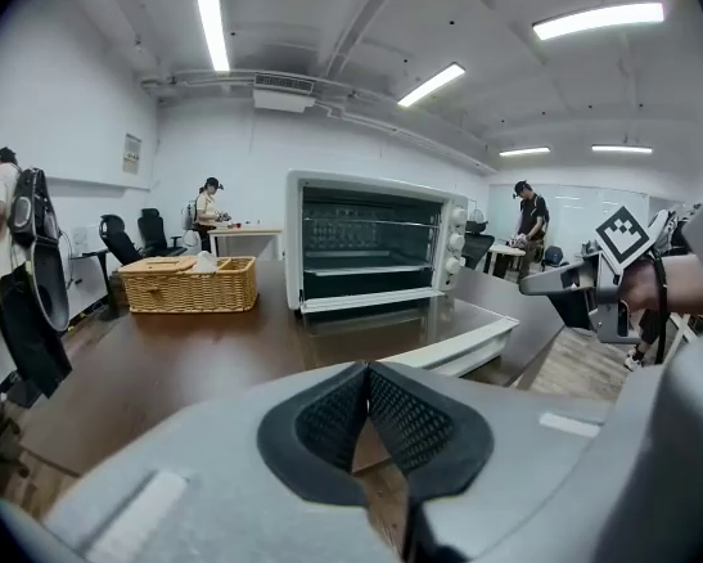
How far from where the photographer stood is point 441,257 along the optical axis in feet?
1.442

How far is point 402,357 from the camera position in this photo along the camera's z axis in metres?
0.205

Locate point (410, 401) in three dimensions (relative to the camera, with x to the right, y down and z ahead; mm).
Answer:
(25, 52, 75)

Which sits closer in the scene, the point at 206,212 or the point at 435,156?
the point at 206,212

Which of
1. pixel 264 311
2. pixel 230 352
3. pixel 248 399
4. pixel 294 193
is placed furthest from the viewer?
pixel 264 311

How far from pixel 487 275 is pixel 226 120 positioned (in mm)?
4330

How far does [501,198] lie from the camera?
4345 mm

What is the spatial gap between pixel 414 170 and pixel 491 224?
9.412ft

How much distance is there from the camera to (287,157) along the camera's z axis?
3.086 m

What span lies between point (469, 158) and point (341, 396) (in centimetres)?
591.2

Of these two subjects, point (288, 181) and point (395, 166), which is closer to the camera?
point (288, 181)

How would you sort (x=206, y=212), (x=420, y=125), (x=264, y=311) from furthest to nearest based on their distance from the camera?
(x=420, y=125) > (x=206, y=212) > (x=264, y=311)

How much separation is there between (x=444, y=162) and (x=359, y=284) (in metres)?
5.364

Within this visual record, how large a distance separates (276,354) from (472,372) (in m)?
0.284

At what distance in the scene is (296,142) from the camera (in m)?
3.043

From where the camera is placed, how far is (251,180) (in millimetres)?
3004

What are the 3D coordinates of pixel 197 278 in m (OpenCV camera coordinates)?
(-0.306, -0.003, 0.334)

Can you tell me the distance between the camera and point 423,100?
2855mm

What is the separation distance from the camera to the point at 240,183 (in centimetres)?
295.4

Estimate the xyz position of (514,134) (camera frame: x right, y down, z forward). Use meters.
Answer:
(3.944, -3.574, 3.053)

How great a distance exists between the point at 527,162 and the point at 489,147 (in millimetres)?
1163

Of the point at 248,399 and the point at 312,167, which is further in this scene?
the point at 312,167

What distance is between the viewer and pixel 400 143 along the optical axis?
3.657 meters
